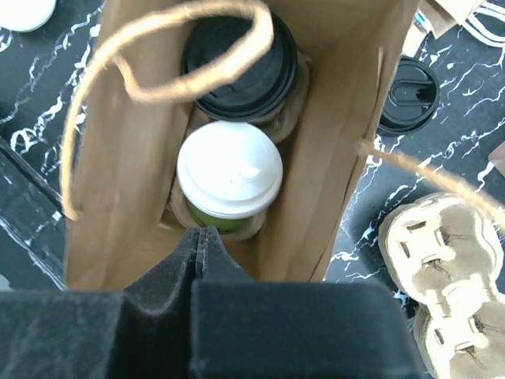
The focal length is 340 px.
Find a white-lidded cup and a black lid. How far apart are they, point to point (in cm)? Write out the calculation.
White-lidded cup: pixel (230, 159), depth ≈ 28.5 cm
Black lid: pixel (413, 99), depth ≈ 37.7 cm
Gap in the image plane ≈ 22.1 cm
Depth gap = 37.7 - 28.5 = 9.2 cm
Total distance = √(gap in the image plane² + depth gap²) = √(22.1² + 9.2²) = 23.9 cm
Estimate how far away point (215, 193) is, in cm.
27.8
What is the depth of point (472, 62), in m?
0.397
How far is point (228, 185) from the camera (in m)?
0.280
